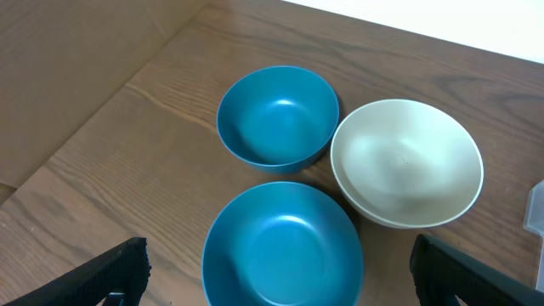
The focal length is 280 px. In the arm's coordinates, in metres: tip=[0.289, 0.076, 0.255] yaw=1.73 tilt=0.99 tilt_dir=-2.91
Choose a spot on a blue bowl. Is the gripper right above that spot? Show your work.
Blue bowl: at (282, 255)
Where the gripper would land: (294, 294)
Error right in the image ≈ -0.013 m
Error up in the image ≈ 0.044 m
Image right, in the arm's axes = (cos(yaw), sin(yaw)) = (cos(1.73), sin(1.73)) = (-0.159, 0.987)
Image up, in the arm's axes = (-sin(yaw), cos(yaw)) = (-0.987, -0.159)
Move = error right × image right + error up × image up = -0.013 × (-0.159, 0.987) + 0.044 × (-0.987, -0.159) = (-0.041, -0.020) m
New position = tip + move = (0.289, 0.076) + (-0.041, -0.020) = (0.248, 0.056) m
Length of the move = √((-0.041)² + (-0.020)²) = 0.046 m
Lined up (within 0.02 m)? 0.046 ≥ 0.02, so no
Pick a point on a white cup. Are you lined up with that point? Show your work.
White cup: at (406, 157)
Where the gripper would land: (294, 294)
Error right in the image ≈ 0.163 m
Error up in the image ≈ 0.173 m
Image right, in the arm's axes = (cos(yaw), sin(yaw)) = (cos(1.73), sin(1.73)) = (-0.159, 0.987)
Image up, in the arm's axes = (-sin(yaw), cos(yaw)) = (-0.987, -0.159)
Move = error right × image right + error up × image up = 0.163 × (-0.159, 0.987) + 0.173 × (-0.987, -0.159) = (-0.197, 0.133) m
New position = tip + move = (0.289, 0.076) + (-0.197, 0.133) = (0.092, 0.209) m
Length of the move = √((-0.197)² + 0.133²) = 0.238 m
Lined up (within 0.02 m)? 0.238 ≥ 0.02, so no
